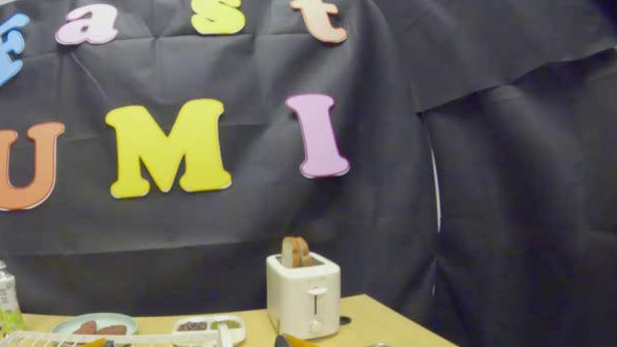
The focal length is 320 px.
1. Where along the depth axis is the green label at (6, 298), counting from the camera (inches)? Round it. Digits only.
15
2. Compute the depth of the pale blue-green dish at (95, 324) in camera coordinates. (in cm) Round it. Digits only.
55
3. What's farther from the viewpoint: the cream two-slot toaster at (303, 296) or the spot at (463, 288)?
spot at (463, 288)
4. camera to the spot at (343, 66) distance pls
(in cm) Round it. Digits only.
113
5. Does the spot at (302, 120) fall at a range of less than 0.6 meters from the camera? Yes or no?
No
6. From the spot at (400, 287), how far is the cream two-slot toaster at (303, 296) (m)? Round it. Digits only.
0.62
